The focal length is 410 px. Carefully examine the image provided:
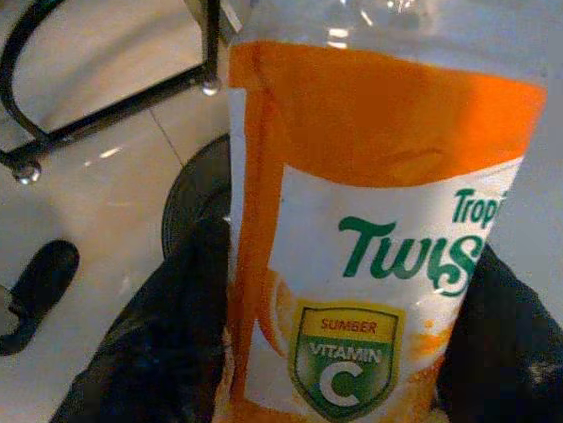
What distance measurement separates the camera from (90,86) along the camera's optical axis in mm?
672

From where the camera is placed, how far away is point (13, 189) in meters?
0.663

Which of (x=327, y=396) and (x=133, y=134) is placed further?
(x=133, y=134)

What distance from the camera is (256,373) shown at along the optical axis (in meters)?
0.067

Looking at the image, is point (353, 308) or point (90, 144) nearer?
point (353, 308)

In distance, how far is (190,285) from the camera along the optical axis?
0.217 feet

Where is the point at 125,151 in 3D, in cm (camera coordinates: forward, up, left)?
(70.8, 10.5, 27.1)

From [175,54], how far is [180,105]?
0.289 ft

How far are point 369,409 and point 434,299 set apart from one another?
0.84 inches

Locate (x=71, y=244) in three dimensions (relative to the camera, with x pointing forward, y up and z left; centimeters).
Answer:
(66.6, -5.3, 34.1)

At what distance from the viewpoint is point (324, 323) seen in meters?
0.061

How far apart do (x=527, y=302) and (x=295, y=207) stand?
0.138 ft

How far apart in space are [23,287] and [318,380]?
2.268 feet

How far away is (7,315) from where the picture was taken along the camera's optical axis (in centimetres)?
57.9

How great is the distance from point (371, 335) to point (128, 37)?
767 mm

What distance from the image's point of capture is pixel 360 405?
0.216ft

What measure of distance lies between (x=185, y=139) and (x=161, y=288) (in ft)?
2.289

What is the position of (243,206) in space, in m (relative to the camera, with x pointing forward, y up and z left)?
(0.062, 0.001, 0.006)

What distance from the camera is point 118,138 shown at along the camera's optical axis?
70.8 cm

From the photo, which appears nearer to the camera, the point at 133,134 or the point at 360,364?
the point at 360,364

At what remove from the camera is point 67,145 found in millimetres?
689
